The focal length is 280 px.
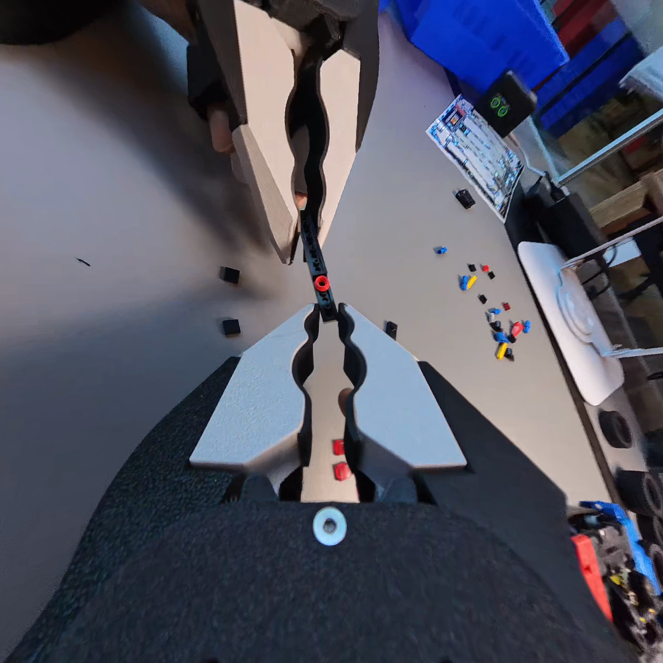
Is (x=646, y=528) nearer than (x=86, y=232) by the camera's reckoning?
No

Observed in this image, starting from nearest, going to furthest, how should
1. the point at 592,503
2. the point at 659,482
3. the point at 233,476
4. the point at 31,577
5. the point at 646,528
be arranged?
the point at 233,476, the point at 31,577, the point at 592,503, the point at 646,528, the point at 659,482

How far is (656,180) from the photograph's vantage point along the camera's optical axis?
1.153m

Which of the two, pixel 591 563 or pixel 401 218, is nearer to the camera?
pixel 591 563

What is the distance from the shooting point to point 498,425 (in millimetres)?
242

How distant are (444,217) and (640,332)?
13.468 ft

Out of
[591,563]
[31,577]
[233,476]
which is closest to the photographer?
[233,476]

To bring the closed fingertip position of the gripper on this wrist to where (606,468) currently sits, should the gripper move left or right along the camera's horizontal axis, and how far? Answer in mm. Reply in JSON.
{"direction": "right", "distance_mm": 307}

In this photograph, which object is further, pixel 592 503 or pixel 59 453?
pixel 592 503

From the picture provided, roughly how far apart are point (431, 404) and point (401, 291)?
0.552 ft

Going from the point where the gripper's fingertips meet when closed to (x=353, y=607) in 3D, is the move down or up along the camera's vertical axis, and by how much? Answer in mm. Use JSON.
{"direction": "down", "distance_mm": 55}

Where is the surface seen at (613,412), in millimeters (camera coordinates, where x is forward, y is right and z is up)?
(336, 340, -97)

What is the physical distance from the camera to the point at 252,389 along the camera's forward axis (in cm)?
8.3

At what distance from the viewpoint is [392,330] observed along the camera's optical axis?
0.211 meters

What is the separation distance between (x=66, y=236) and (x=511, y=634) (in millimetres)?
195

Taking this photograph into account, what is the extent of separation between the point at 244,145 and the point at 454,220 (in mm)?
267

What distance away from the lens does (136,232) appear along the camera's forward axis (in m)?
0.146

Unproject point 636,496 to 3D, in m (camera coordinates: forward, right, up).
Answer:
(0.295, 0.323, -0.175)

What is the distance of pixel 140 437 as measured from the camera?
12.0 centimetres

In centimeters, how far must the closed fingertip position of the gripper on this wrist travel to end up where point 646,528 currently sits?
43.2

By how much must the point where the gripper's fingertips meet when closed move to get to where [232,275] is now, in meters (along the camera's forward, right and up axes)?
(0.010, -0.058, 0.018)

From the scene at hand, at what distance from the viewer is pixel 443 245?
0.289m

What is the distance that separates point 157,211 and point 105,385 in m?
0.097

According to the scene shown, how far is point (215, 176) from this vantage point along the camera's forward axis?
0.181 m

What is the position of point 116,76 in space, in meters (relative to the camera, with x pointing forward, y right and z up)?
(0.169, -0.131, 0.155)

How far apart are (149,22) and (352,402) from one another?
0.293 meters

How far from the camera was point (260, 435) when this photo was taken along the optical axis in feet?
0.229
